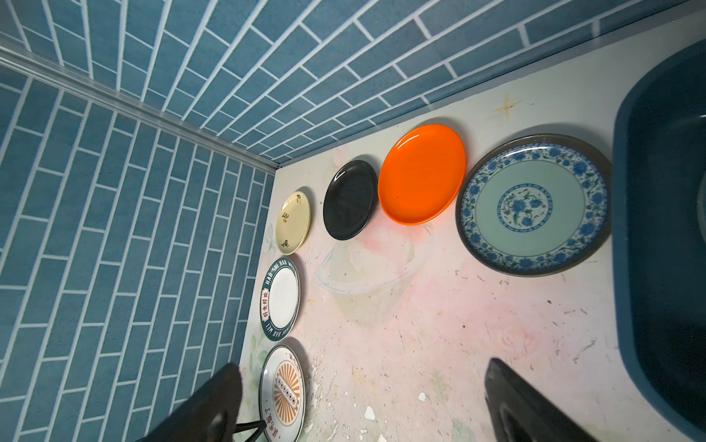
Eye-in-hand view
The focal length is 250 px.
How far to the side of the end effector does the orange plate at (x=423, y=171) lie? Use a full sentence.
Lining my fingers up with the orange plate at (x=423, y=171) takes a sideways move of 0.11m right.
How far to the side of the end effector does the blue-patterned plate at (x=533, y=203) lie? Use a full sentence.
Lining my fingers up with the blue-patterned plate at (x=533, y=203) takes a sideways move of 0.20m right.
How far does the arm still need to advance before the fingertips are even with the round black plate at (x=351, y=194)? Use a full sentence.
The remaining forward travel before the fingers are even with the round black plate at (x=351, y=194) is 0.41m.
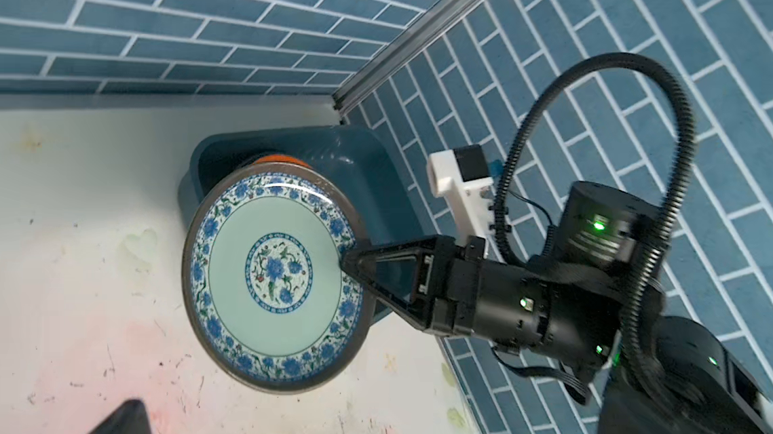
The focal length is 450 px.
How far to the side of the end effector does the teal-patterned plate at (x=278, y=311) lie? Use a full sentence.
Lining my fingers up with the teal-patterned plate takes a sideways move of 0.06m left.
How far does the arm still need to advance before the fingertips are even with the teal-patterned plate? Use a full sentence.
The remaining forward travel before the fingers are even with the teal-patterned plate is 0.18m.
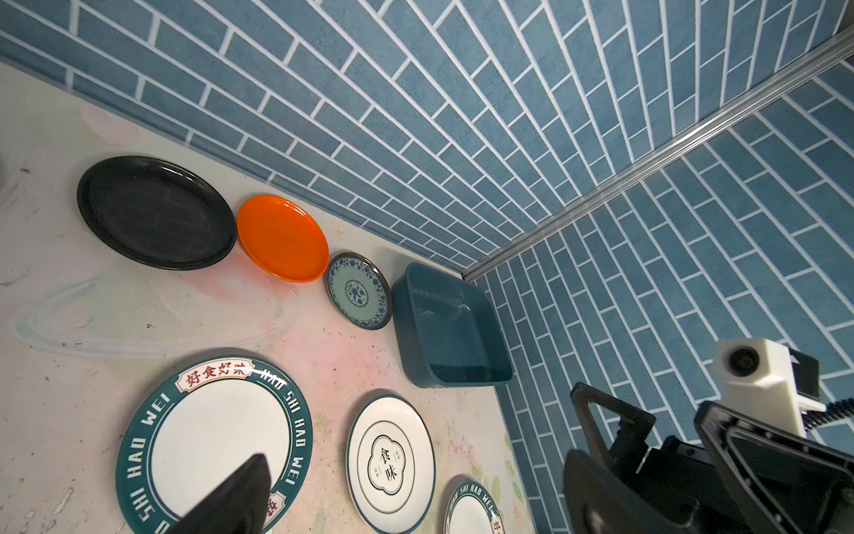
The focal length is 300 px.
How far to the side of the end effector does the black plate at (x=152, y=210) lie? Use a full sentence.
Lining my fingers up with the black plate takes a sideways move of 0.32m left.
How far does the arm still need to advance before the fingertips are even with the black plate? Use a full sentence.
The remaining forward travel before the fingers are even with the black plate is 0.31m.
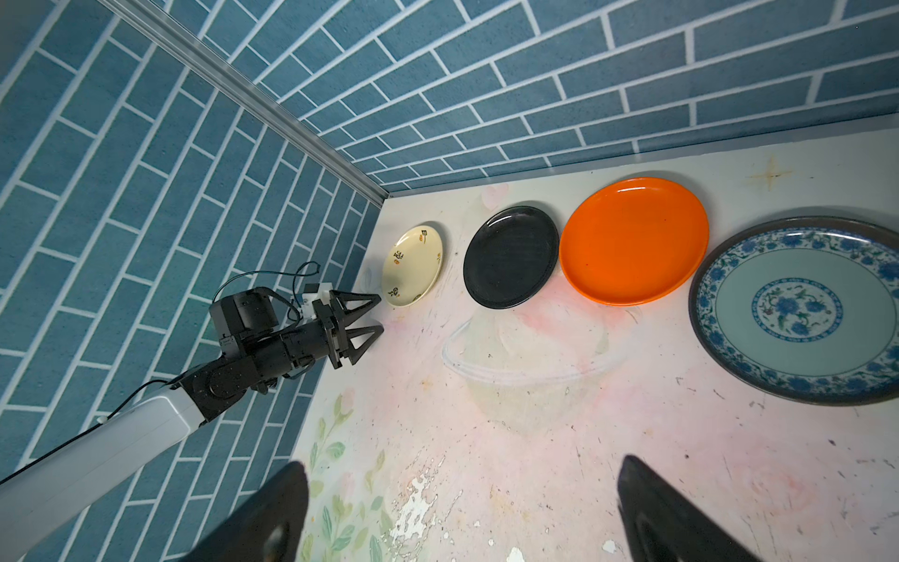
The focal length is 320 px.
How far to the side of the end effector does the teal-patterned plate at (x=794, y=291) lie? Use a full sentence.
Lining my fingers up with the teal-patterned plate at (x=794, y=291) takes a sideways move of 0.30m right.
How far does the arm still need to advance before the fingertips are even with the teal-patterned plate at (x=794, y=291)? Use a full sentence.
The remaining forward travel before the fingers are even with the teal-patterned plate at (x=794, y=291) is 0.18m.
